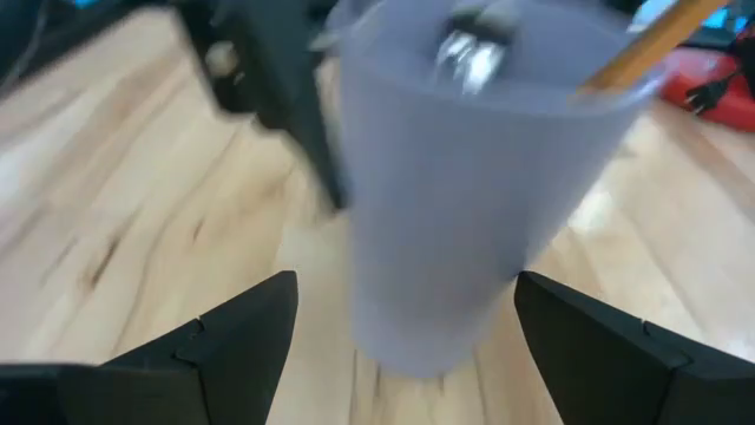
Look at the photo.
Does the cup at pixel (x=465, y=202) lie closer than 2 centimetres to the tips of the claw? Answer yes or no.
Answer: No
